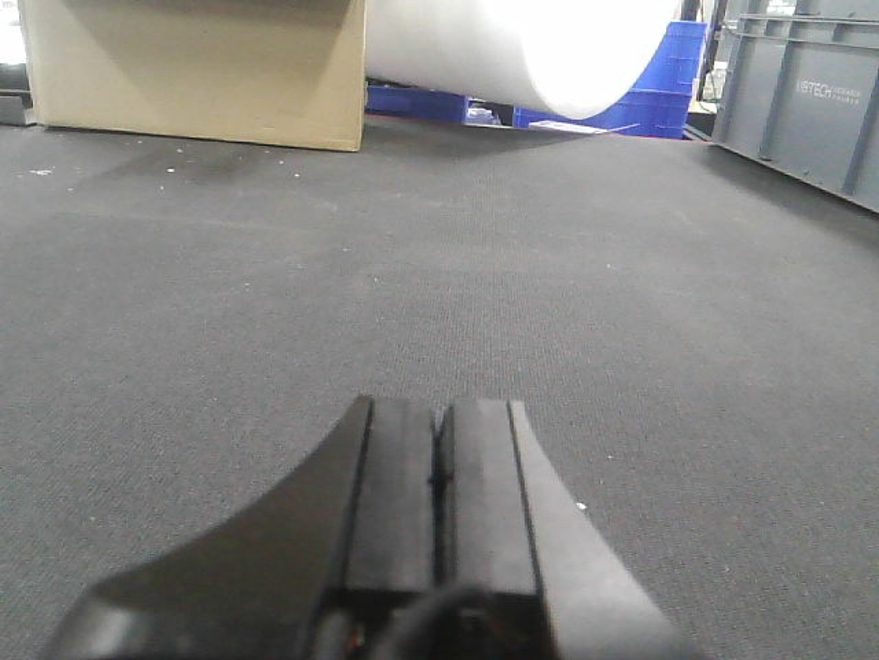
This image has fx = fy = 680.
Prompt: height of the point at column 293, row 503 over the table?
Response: 15.3 cm

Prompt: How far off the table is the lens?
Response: 20.9 cm

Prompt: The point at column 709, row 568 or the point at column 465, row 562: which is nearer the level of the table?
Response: The point at column 709, row 568

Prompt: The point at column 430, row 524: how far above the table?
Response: 15.1 cm

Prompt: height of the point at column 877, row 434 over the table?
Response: 0.0 cm

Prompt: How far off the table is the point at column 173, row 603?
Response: 16.0 cm

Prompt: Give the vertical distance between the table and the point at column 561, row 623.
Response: 15.8 cm

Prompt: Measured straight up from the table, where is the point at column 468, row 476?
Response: 15.2 cm

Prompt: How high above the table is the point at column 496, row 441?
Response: 15.2 cm

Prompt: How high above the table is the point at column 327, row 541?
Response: 15.6 cm

